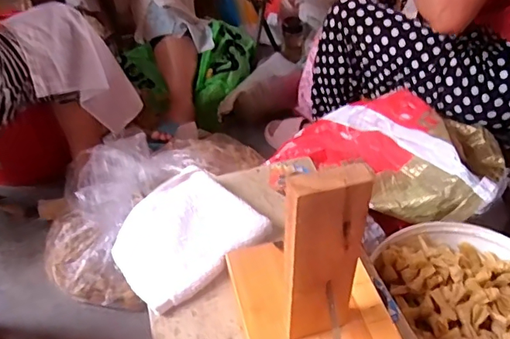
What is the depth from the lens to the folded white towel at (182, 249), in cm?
55.9
